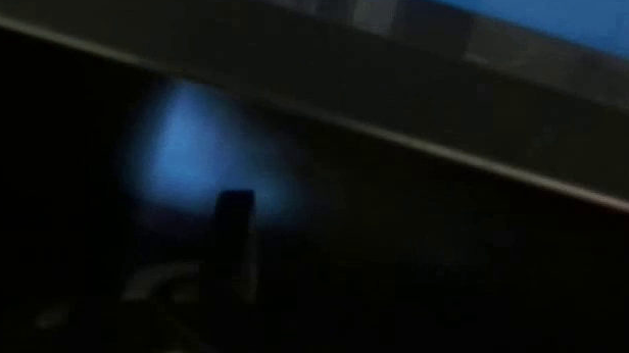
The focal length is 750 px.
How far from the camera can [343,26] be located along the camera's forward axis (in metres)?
0.12

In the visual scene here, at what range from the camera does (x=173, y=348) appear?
0.11m

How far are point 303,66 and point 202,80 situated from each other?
0.02 meters

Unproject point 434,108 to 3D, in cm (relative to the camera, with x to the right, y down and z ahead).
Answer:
(1.9, -1.1, 11.7)

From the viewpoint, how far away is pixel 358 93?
0.12 meters

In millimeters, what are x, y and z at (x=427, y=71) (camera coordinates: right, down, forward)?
(18, -17, 117)

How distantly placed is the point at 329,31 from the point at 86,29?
0.126 feet

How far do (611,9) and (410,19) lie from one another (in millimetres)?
32

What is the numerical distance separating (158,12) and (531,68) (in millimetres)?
60

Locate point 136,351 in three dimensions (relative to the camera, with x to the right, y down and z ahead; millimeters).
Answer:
(-26, 26, 113)

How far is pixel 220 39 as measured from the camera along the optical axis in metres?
0.12

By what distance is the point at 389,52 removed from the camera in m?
0.12

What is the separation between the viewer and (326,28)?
11.7 centimetres

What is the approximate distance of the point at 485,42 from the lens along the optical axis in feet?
0.39

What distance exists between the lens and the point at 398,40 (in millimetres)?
117

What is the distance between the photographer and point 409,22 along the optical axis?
4.61 inches

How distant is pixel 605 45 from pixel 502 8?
1.7 cm

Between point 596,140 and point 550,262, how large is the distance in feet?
0.16
